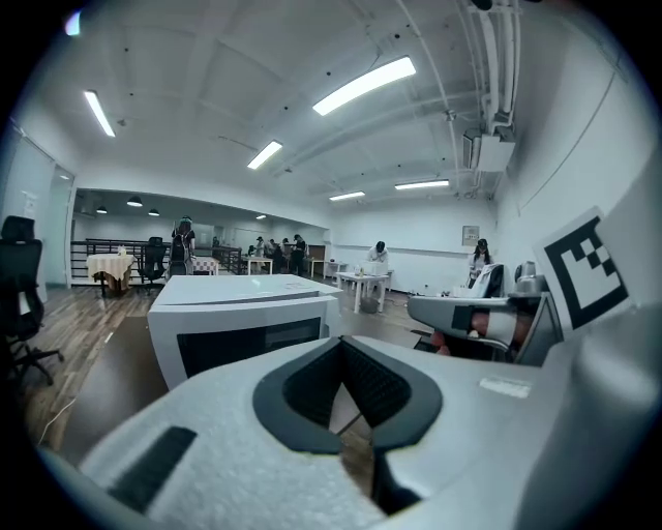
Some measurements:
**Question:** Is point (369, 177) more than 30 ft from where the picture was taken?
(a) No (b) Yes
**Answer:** (a)

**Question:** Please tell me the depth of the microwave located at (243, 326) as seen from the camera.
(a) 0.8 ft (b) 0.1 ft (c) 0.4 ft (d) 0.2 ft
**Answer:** (a)

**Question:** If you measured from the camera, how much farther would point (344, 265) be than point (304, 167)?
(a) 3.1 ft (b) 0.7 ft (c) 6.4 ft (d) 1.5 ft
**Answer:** (c)

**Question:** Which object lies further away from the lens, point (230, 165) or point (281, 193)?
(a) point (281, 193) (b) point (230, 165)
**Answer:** (a)

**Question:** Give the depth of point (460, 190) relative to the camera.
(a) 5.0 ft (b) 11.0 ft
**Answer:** (b)

